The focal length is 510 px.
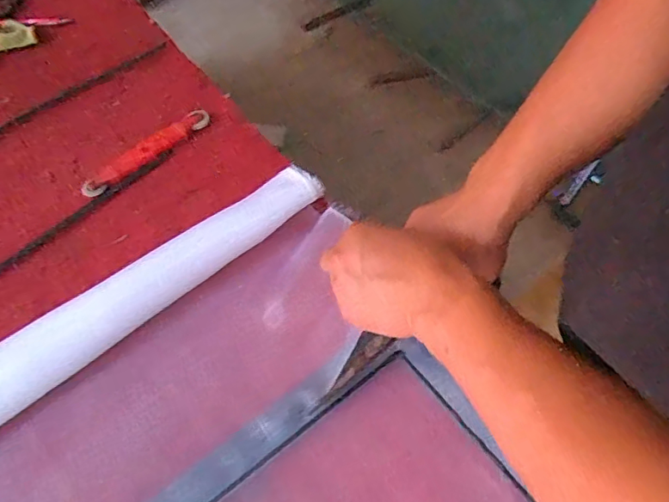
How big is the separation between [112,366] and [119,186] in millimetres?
248

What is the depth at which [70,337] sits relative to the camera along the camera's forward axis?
1.740 ft

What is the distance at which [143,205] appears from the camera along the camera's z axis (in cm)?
65.5

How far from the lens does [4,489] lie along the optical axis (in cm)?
47.6

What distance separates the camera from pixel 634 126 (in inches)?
15.60

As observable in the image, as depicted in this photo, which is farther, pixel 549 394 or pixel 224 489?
pixel 224 489

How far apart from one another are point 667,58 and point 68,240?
2.091ft

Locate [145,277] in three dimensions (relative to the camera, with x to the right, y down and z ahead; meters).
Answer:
(-0.203, 0.028, 0.550)

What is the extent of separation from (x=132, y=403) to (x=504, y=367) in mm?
388

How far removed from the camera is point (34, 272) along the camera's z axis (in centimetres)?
62.0

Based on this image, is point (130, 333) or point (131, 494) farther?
point (130, 333)

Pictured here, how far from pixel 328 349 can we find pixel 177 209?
28.9 centimetres

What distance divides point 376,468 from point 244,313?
20.9 cm

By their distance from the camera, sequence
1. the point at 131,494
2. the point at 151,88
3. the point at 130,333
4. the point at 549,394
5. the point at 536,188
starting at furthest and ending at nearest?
the point at 151,88, the point at 130,333, the point at 131,494, the point at 536,188, the point at 549,394

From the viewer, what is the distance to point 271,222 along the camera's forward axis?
591 mm

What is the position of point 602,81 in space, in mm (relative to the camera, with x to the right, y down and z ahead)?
(205, -130, 393)

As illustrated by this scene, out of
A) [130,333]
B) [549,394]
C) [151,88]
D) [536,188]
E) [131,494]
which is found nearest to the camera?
[549,394]

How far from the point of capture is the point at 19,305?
610 millimetres

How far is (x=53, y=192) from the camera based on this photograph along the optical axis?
0.674m

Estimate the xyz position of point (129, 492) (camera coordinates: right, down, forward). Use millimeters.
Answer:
(-189, 223, 473)

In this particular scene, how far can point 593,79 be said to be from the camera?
395mm

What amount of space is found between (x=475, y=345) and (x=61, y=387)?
434mm
